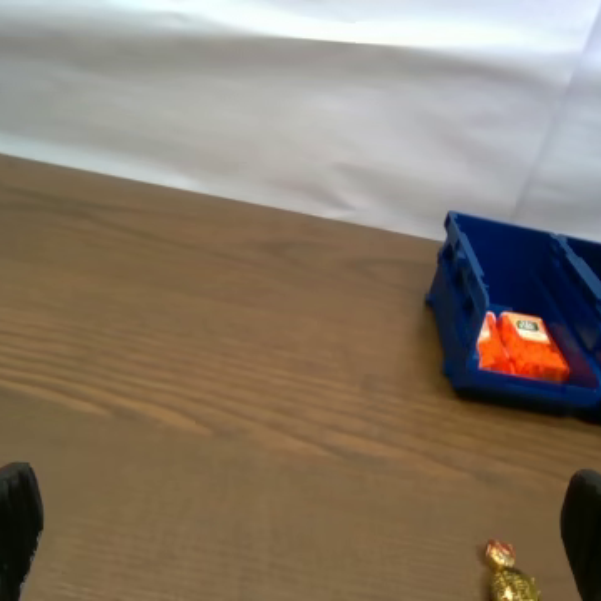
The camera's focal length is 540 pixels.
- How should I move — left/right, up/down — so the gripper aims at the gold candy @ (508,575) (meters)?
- Just 0.102 m right and 0.169 m down.
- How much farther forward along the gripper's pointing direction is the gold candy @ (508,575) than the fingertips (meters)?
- Something like 0.116 m.
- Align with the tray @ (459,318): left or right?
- Right for the tray @ (459,318).
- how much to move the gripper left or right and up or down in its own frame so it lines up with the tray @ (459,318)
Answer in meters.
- It's 0.106 m right and 0.115 m down.
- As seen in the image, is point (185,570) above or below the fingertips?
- Point (185,570) appears below the fingertips in the image.
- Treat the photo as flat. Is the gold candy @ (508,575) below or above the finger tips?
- The gold candy @ (508,575) appears below the finger tips in the photo.
